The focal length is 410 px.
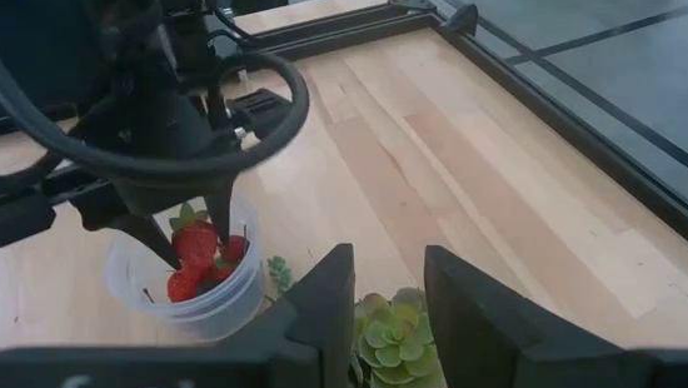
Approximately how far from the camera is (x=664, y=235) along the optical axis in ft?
1.181

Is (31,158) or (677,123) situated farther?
(677,123)

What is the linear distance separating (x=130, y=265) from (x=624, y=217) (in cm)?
43.4

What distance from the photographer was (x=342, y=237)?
1.258 ft

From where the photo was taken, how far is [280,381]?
3.5 centimetres

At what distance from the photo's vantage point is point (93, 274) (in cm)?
37.1

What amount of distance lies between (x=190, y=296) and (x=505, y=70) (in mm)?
470

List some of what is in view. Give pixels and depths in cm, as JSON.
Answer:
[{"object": "plant", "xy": [392, 343], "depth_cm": 23.2}]

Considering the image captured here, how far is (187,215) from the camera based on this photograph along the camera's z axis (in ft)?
0.959

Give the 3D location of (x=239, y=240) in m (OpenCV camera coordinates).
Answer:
(-0.079, 0.036, 0.308)

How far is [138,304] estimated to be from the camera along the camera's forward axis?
0.902 ft

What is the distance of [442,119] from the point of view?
49.6 centimetres

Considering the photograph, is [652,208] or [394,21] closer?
[652,208]

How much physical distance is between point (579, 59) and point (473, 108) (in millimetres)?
2285

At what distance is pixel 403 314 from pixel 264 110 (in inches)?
6.13

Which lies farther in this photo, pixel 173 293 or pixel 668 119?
pixel 668 119

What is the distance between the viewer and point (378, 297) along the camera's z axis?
25.9cm

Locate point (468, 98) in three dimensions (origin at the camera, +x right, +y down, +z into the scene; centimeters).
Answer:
(16.2, -12.4, 52.2)
